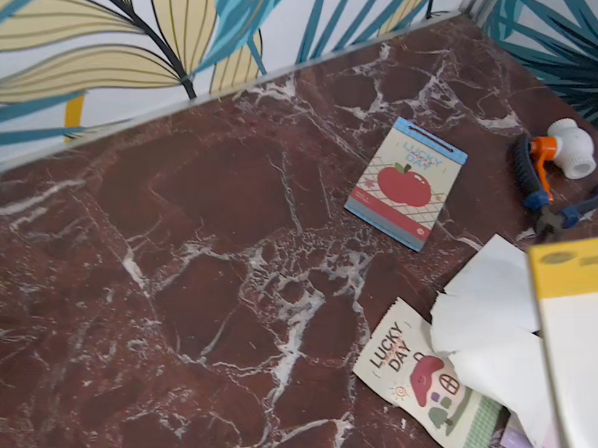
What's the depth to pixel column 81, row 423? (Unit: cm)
About 29.8 centimeters.
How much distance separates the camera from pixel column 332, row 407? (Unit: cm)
About 35.8 centimeters.
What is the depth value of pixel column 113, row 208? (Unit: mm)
About 405 millimeters.
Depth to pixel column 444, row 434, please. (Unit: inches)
About 14.5 inches.
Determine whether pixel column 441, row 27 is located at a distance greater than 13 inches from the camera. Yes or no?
Yes.
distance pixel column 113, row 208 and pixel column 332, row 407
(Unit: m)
About 0.278 meters.
